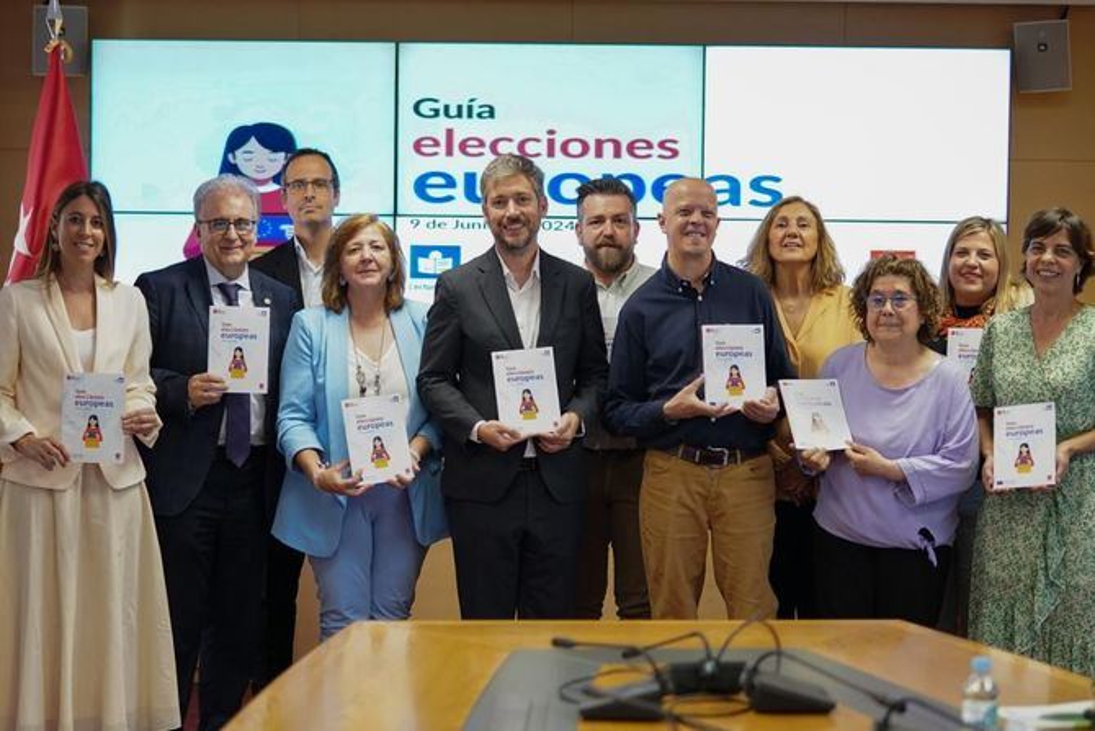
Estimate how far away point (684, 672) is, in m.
1.989
